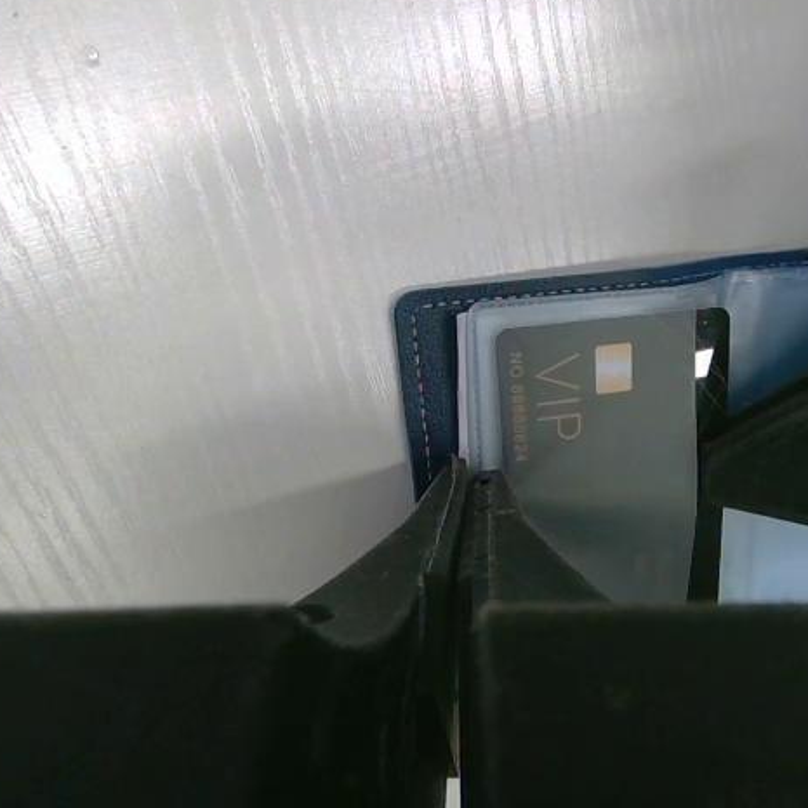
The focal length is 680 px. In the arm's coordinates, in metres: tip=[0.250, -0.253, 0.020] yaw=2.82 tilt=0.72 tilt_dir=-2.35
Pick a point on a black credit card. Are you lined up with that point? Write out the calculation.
Black credit card: at (603, 398)
Going straight down, the gripper lands at: (468, 475)
Error right in the picture ≈ 0.029 m
Error up in the picture ≈ 0.018 m
Picture right, in the arm's axes = (cos(yaw), sin(yaw)) = (cos(2.82), sin(2.82)) = (-0.949, 0.316)
Picture up, in the arm's axes = (-sin(yaw), cos(yaw)) = (-0.316, -0.949)
Move = error right × picture right + error up × picture up = 0.029 × (-0.949, 0.316) + 0.018 × (-0.316, -0.949) = (-0.033, -0.008) m
New position = tip + move = (0.250, -0.253) + (-0.033, -0.008) = (0.217, -0.261) m
Length of the move = √((-0.033)² + (-0.008)²) = 0.034 m
Lined up (within 0.02 m)? 0.034 ≥ 0.02, so no
